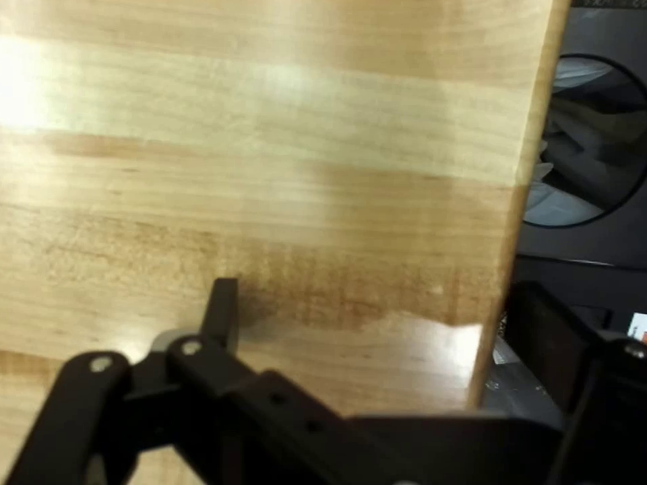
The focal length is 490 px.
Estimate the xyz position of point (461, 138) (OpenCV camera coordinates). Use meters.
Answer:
(0.041, -0.031, 0.151)

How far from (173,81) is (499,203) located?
0.107m

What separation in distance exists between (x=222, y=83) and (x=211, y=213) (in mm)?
41

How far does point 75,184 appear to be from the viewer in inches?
6.14

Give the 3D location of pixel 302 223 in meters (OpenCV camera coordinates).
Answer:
(-0.007, -0.006, 0.157)

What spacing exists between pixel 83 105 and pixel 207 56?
4.4 cm

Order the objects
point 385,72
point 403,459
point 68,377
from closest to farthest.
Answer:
point 403,459, point 68,377, point 385,72

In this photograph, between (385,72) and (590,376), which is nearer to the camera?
(590,376)

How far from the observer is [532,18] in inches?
5.68

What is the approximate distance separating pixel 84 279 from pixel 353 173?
97mm

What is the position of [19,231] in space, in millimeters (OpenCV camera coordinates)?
(-103, -4, 160)

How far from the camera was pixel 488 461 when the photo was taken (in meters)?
0.086

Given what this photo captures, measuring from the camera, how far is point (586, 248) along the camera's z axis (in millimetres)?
648

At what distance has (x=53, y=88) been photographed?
0.152 meters

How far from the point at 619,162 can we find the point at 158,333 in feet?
2.155

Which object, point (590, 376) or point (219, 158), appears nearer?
point (590, 376)

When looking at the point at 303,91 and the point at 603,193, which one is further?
the point at 603,193

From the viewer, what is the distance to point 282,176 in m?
0.155

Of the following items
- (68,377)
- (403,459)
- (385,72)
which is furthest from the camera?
(385,72)

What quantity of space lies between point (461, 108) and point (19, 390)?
0.178 metres

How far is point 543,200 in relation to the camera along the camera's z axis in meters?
0.663

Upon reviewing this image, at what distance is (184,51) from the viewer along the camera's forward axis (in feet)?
0.492

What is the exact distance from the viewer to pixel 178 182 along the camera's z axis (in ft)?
0.514
